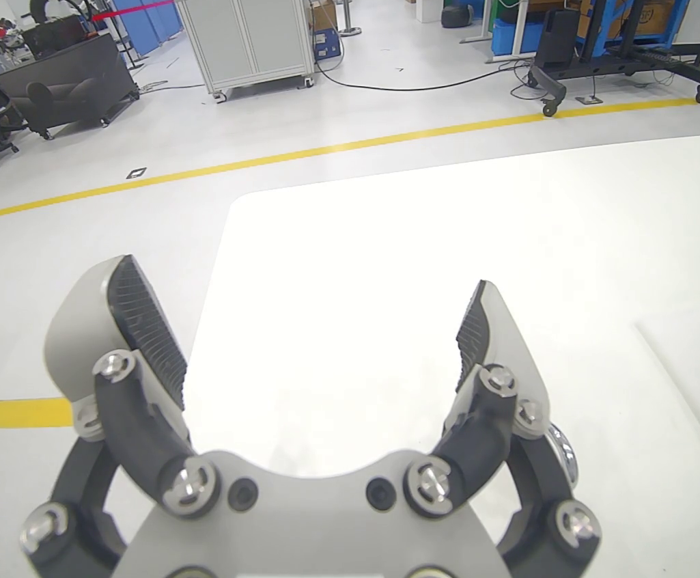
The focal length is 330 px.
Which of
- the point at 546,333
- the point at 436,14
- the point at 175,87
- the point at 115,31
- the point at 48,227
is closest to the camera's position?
the point at 546,333

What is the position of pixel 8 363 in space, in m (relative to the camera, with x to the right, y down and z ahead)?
(-1.333, 0.299, 1.115)

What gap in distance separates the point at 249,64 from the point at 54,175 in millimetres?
1784

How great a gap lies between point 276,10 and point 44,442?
2978 mm

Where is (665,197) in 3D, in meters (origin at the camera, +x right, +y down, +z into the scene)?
(0.353, -0.101, 0.365)

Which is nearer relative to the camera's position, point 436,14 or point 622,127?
point 622,127

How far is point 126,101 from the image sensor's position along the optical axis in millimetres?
3070

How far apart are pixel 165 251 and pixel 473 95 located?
7.093 ft

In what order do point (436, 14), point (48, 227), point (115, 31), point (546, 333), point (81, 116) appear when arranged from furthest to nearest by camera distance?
point (115, 31), point (436, 14), point (81, 116), point (48, 227), point (546, 333)

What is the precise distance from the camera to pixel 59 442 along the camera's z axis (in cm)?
90.9

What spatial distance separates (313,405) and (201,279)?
3.919 feet

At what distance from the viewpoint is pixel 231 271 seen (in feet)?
1.179

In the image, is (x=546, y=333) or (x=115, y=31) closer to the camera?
(x=546, y=333)

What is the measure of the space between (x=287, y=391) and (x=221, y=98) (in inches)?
126.45

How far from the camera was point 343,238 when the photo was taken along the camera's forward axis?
379 mm

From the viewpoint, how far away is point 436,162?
167.4cm

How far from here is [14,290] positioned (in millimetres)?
1379

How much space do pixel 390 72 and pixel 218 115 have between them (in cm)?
150.2

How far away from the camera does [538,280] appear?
12.42 inches

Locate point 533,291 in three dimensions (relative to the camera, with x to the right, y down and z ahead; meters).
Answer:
(0.167, 0.002, 0.308)

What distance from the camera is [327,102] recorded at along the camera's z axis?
236.8cm

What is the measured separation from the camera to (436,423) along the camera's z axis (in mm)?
246

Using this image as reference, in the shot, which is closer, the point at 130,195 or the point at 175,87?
the point at 130,195
